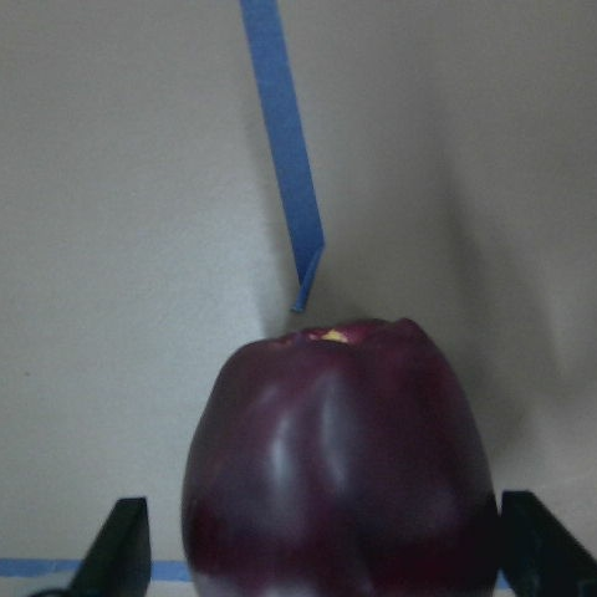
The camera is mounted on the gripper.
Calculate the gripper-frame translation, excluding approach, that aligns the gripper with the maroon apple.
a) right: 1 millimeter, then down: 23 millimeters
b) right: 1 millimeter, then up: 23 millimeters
b)
